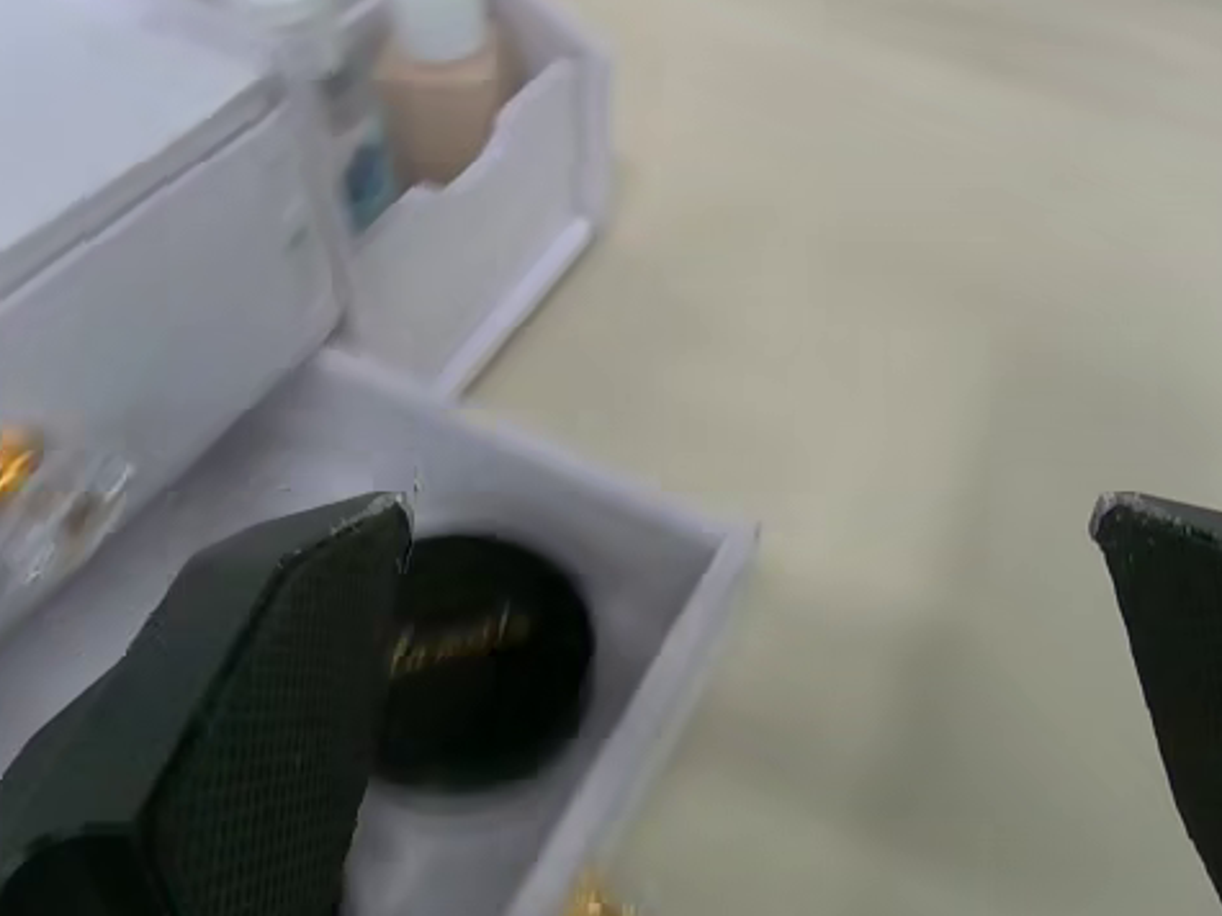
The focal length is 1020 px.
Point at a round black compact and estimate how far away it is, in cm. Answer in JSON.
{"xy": [510, 605], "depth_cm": 19.6}
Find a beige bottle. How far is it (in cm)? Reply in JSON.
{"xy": [441, 70], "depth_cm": 26.1}
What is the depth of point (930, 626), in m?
0.246
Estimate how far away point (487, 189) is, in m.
0.266
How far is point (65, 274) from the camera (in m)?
0.149
